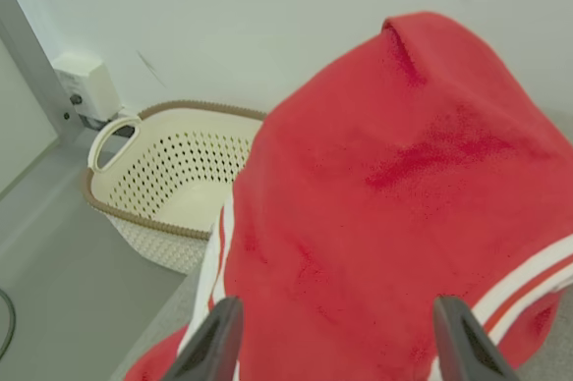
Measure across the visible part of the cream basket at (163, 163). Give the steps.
True span ≈ 21.7 cm
Endpoints: (128, 241), (192, 101)
Span in pixels = sqrt((192 - 128)^2 + (241 - 101)^2) = 154 px
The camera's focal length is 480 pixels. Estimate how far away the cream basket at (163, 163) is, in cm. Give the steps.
Depth = focal length * true span / span in pixels = 480 * 21.7 / 154 = 67.6 cm
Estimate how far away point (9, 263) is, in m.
0.74
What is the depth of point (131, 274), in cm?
71.5
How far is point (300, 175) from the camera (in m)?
0.16
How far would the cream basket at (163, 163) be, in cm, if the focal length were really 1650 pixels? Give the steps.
Depth = focal length * true span / span in pixels = 1650 * 21.7 / 154 = 232.5 cm
